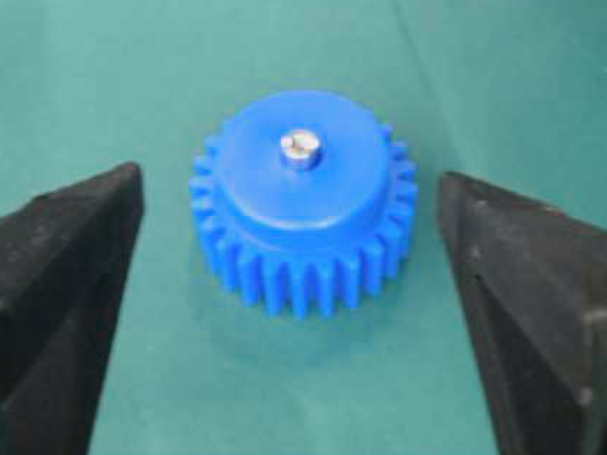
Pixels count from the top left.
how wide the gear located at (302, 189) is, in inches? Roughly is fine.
Close to 3in.
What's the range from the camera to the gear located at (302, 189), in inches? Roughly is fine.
The camera is 12in from the gear located at (302, 189).
